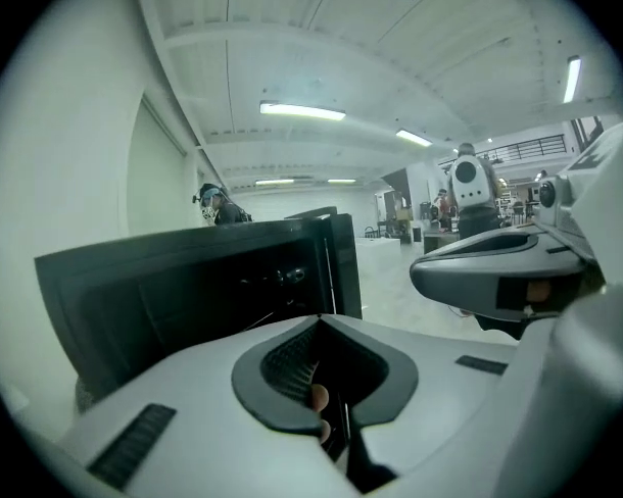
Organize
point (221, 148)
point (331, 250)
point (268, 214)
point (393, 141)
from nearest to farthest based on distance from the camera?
point (331, 250), point (221, 148), point (393, 141), point (268, 214)

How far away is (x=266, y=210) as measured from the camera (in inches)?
170.33

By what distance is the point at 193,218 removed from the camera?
207.4cm

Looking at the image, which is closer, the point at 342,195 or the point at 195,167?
the point at 195,167

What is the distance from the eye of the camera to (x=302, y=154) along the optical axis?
341.6 cm

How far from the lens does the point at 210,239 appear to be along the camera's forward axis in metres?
0.142

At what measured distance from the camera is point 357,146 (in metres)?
2.937

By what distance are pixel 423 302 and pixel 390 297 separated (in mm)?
417

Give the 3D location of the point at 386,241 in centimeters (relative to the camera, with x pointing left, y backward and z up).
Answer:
(-141.2, -273.4, 13.8)

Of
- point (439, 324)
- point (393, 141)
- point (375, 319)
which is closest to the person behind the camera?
point (439, 324)

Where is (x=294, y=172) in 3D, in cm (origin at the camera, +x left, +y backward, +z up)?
(48.4, -407.8, 215.1)

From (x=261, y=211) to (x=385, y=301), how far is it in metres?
3.876

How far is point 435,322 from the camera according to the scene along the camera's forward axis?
3.733 ft

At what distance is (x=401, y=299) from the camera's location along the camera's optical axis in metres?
1.712

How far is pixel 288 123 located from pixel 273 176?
1905 millimetres

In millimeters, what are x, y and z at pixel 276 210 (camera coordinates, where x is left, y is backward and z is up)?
(1033, -4383, 1118)

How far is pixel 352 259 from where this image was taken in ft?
0.963

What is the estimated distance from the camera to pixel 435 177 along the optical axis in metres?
3.321

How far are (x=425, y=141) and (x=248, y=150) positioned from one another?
145.93 inches

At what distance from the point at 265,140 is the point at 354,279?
2968mm

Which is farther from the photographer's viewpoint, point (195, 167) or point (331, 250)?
point (195, 167)

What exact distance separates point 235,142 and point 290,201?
94.42 inches

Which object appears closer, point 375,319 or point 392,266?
point 375,319
